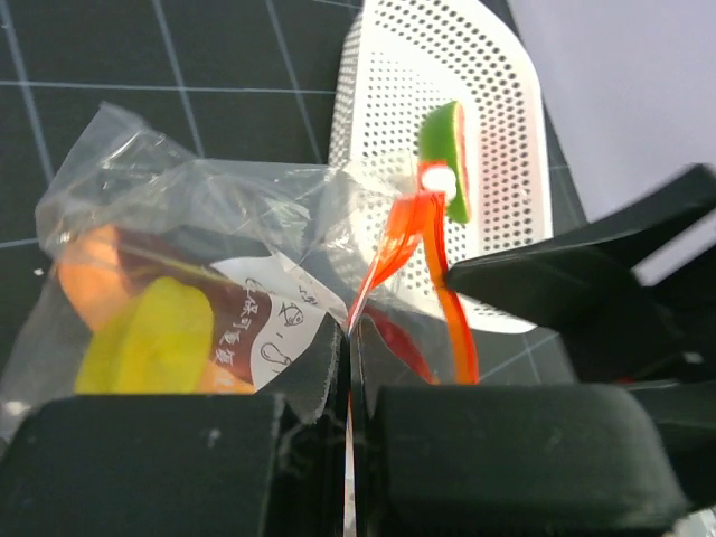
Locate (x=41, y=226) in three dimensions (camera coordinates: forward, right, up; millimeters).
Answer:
(273, -200, 28)

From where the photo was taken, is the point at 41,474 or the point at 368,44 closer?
the point at 41,474

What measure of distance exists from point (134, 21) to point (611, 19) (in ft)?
2.111

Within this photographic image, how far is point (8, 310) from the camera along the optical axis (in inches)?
10.11

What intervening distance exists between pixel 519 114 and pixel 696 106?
10.88 inches

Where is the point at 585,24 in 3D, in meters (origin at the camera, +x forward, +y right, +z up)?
(0.663, 0.346, 0.377)

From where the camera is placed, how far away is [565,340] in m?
0.221

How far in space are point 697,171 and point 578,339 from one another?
89 mm

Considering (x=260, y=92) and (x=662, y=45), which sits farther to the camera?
(x=662, y=45)

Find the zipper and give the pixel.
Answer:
(406, 239)

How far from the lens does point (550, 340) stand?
0.547 metres

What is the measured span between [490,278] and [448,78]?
1.367ft

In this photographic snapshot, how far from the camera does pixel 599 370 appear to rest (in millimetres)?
199

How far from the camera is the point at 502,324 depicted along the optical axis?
1.215 feet

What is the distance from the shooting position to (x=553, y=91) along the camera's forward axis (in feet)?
2.355

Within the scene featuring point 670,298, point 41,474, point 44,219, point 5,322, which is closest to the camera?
point 41,474

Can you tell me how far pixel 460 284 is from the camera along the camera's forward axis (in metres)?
0.199

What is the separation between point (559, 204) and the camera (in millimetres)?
637
